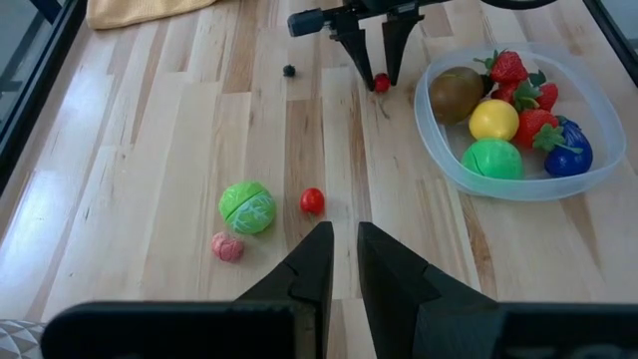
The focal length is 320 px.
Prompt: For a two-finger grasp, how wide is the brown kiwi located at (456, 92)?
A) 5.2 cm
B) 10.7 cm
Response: A

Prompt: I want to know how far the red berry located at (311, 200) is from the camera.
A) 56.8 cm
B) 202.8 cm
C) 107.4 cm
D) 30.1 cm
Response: D

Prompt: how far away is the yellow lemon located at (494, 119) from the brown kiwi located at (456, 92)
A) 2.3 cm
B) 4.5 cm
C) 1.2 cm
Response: B

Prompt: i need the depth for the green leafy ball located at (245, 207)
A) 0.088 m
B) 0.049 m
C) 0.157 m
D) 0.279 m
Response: D

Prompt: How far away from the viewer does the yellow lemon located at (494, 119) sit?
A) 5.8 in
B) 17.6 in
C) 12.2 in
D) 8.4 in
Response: C

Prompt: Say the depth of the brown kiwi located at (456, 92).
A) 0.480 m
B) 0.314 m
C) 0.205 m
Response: B

